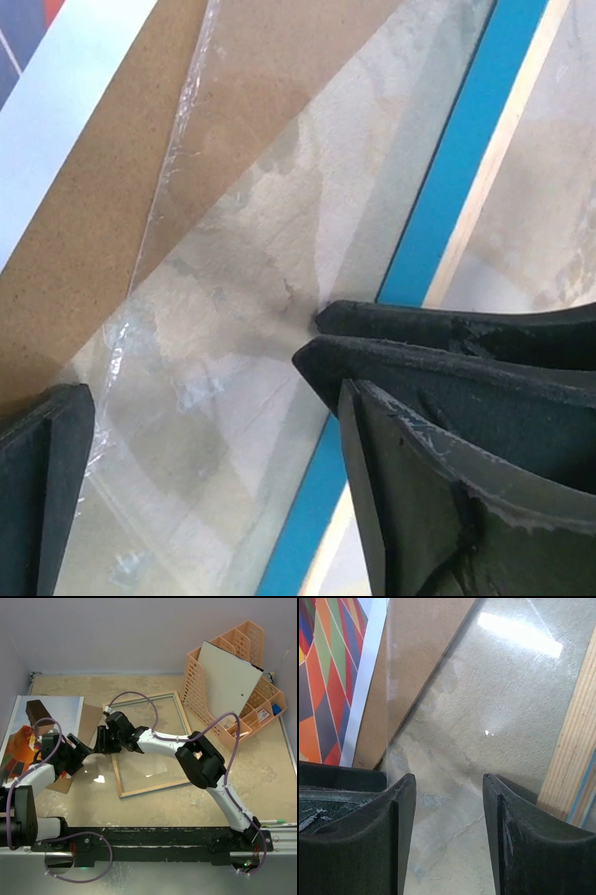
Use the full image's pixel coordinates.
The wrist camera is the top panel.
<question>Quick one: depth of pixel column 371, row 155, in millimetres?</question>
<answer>194 mm.</answer>
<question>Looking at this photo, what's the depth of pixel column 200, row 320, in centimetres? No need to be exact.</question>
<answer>17 cm.</answer>
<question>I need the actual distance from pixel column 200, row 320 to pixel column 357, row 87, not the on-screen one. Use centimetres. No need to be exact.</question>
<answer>9 cm.</answer>
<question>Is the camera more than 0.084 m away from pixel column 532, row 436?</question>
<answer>Yes.</answer>
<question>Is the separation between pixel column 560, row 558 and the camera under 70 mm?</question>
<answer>Yes.</answer>
